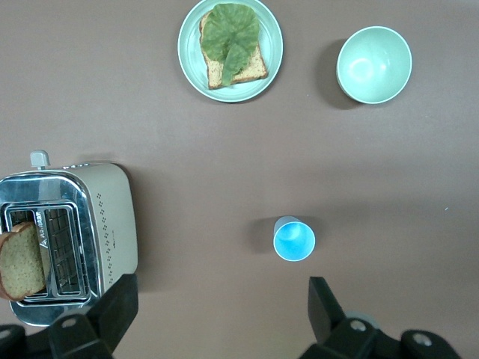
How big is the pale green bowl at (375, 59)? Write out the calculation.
Real size ≈ 13.6 cm
Edges: (374, 26), (374, 103)
Size in the image = 103 − 26 = 77 px
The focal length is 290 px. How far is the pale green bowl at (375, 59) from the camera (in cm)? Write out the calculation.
Depth = focal length × real size / size in the image = 290 × 13.6 / 77 = 51.2 cm
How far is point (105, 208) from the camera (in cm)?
48.0
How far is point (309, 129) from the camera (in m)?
0.59
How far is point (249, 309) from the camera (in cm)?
64.8
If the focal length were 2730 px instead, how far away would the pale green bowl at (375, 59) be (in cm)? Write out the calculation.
Depth = focal length × real size / size in the image = 2730 × 13.6 / 77 = 482.2 cm
